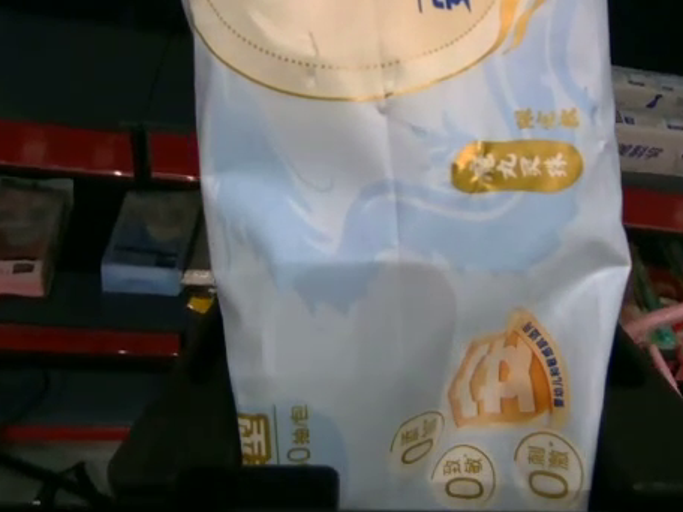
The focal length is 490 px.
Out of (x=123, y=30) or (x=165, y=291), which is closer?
(x=123, y=30)

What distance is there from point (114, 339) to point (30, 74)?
1.426 feet

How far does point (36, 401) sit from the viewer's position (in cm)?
104.9

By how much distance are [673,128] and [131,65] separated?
0.537m

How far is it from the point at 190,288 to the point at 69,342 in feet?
0.633

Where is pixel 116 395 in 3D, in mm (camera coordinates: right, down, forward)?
(-484, 302, 1069)

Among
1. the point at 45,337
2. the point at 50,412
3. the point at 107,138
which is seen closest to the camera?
the point at 107,138

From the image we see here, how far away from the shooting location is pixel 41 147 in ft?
1.389

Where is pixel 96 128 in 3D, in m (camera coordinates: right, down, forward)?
(-0.207, -0.109, 0.420)

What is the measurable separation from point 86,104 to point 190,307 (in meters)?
0.412

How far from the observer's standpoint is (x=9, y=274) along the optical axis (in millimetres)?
729

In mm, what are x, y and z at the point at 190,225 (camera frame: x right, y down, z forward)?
(-254, -52, 838)

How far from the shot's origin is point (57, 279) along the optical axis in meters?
0.772

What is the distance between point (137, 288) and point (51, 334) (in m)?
0.136

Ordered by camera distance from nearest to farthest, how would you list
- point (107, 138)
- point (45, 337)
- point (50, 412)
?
1. point (107, 138)
2. point (45, 337)
3. point (50, 412)

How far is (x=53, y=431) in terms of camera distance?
1043 millimetres

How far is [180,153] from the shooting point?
1.427ft

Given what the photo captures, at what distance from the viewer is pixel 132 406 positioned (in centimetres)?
106.7

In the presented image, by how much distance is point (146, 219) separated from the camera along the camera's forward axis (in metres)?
0.827

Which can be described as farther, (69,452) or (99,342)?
(69,452)

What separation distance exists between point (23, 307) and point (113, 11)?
1.532ft

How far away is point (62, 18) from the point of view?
49.6cm

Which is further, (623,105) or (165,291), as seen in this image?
(165,291)
